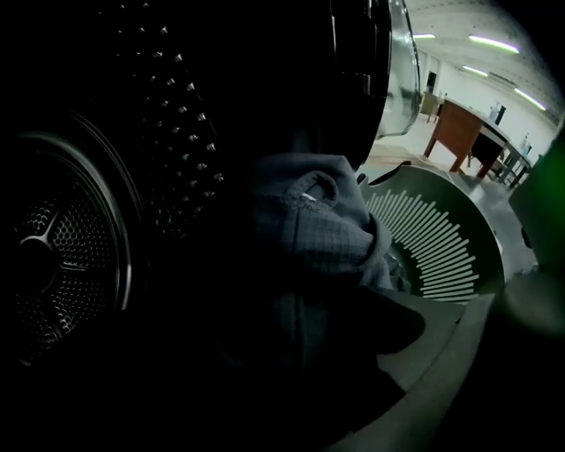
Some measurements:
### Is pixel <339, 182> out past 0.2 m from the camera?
nope

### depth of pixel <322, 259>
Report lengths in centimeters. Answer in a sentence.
In this image, the depth of pixel <322, 259> is roughly 9 cm.

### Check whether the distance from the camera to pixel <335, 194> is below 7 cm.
nope

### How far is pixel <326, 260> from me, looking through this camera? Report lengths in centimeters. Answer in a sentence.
The estimated depth of pixel <326, 260> from the camera is 9 cm.

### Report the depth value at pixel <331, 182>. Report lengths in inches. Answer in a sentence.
Pixel <331, 182> sits 4 in from the camera.

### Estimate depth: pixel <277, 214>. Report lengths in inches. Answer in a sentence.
Measured from the camera, pixel <277, 214> is 4 in away.

